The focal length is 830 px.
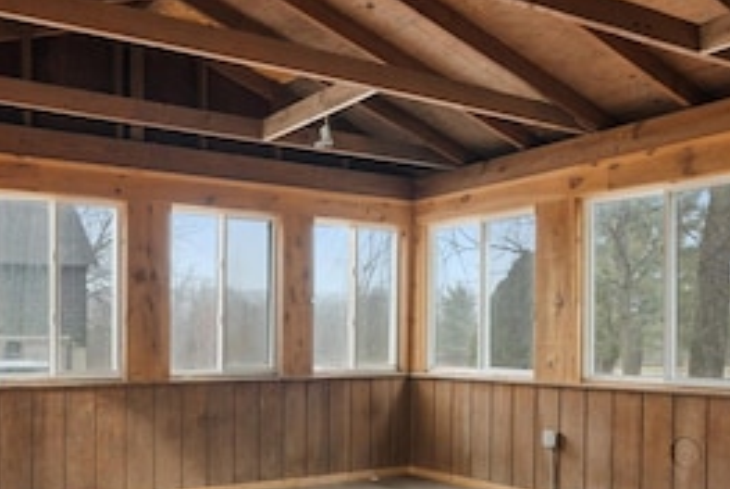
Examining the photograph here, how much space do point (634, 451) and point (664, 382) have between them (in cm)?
50

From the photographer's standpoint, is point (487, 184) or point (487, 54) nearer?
point (487, 54)

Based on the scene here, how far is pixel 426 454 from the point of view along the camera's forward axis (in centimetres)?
716

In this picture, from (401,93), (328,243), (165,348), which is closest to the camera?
(401,93)

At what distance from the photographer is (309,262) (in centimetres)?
689

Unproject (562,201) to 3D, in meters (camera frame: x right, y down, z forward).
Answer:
(1.41, -0.28, 6.33)

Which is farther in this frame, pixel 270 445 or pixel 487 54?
pixel 270 445

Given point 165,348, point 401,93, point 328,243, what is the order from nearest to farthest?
point 401,93
point 165,348
point 328,243

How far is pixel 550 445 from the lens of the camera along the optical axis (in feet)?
19.9

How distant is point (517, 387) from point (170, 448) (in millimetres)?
2667

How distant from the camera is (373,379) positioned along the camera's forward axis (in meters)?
7.13

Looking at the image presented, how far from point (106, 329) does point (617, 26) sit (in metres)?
3.73

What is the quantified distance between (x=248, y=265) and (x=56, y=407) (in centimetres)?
190

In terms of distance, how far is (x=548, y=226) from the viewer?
6.40 m

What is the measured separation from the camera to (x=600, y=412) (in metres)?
5.82

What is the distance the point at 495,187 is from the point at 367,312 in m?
1.50

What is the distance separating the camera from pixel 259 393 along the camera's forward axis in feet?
21.1

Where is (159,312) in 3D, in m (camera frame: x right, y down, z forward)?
(-1.51, 0.50, 5.97)

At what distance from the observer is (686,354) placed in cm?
549

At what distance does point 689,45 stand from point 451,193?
2.85m

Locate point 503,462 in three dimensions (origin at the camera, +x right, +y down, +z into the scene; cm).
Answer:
(107, 170, 643)

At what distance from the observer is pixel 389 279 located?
7.47 meters
